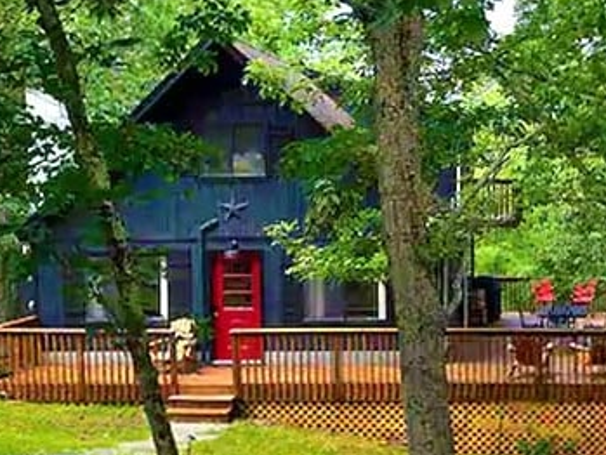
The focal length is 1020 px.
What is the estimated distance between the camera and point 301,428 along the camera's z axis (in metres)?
13.9

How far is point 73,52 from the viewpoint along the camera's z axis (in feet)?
17.5

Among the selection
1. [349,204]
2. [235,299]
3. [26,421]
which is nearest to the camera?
[349,204]

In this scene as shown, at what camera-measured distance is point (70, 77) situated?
502 centimetres

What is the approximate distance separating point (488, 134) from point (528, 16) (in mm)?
1547

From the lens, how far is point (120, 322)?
179 inches

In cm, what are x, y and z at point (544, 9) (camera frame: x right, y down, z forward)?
(262, -237, 1083)

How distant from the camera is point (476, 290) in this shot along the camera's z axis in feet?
56.6

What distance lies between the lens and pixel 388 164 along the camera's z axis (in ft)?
22.3

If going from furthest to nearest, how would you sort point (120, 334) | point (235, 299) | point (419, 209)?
point (235, 299)
point (419, 209)
point (120, 334)

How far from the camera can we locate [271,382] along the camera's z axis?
14123mm

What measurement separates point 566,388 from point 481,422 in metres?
1.19

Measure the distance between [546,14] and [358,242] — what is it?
322 cm

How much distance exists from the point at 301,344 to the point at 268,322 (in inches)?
84.2

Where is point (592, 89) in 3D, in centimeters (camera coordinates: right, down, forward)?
(280, -133, 961)

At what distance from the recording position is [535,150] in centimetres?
1026

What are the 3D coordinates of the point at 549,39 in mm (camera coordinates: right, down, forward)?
(2538, -1941, 10272)

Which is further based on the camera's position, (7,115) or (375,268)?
(375,268)

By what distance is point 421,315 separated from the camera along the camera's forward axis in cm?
683

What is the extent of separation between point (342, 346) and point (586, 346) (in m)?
3.29

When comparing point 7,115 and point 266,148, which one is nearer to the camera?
point 7,115

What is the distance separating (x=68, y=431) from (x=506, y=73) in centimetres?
713
